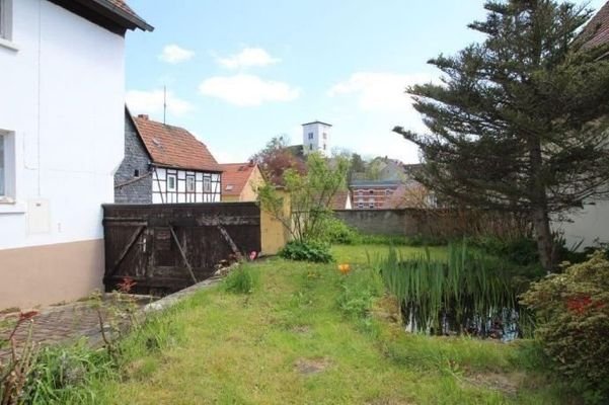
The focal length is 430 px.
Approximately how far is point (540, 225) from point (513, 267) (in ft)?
2.47

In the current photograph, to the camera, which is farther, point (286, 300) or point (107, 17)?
point (107, 17)

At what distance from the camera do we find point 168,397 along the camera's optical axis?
2.80m

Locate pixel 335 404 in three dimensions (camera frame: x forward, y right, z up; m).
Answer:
(2.68, 0.20, -1.26)

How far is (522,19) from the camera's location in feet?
19.7

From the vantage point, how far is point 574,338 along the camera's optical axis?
2629mm

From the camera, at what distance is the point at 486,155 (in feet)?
20.6

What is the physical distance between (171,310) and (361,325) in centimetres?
200

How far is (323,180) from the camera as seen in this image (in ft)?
23.6

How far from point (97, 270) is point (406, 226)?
8677 millimetres

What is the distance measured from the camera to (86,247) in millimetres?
8297

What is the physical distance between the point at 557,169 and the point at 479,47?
2.05m

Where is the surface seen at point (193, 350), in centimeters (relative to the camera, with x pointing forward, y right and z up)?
(352, -92, -122)

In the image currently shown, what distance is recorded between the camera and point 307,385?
2918 mm

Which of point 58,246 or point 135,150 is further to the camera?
point 135,150

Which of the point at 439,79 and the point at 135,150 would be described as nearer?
the point at 439,79

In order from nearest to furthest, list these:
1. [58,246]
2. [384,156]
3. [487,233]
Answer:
1. [58,246]
2. [487,233]
3. [384,156]

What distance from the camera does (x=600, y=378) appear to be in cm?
244

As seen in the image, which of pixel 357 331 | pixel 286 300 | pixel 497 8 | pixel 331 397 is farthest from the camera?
pixel 497 8

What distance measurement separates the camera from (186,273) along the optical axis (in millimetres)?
8281

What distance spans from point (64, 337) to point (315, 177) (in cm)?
424

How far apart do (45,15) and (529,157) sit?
8.07 metres

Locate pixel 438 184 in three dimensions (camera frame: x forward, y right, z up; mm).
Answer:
(7020, 2192, 291)
